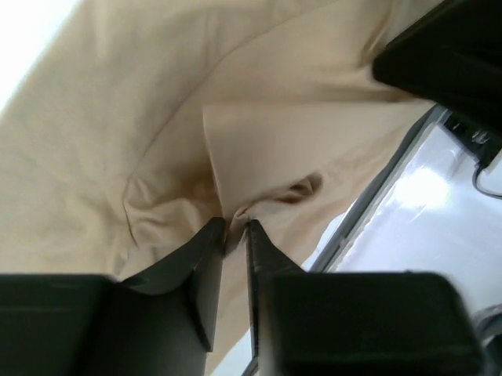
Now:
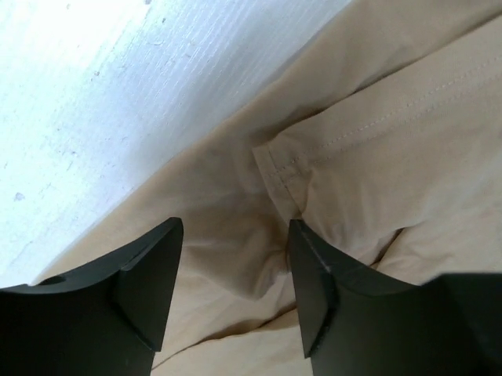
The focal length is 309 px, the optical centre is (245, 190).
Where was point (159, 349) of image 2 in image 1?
on the gripper
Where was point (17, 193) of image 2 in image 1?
out of view
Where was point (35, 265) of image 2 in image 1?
out of view
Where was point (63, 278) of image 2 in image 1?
on the gripper
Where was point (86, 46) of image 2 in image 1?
out of view
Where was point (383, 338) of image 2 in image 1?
on the gripper
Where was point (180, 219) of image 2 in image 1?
on the gripper
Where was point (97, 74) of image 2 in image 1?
out of view
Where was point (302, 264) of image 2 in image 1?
on the gripper
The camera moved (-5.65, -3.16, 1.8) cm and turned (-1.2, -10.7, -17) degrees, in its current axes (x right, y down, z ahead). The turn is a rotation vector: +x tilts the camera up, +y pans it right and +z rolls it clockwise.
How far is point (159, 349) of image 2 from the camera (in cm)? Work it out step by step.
Match in image 1: it moves with the camera, so can't triangulate
Depth by eye: about 11.3 cm
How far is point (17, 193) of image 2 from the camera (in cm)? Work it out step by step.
Match in image 1: out of view, so can't triangulate
Depth by eye: about 15.1 cm
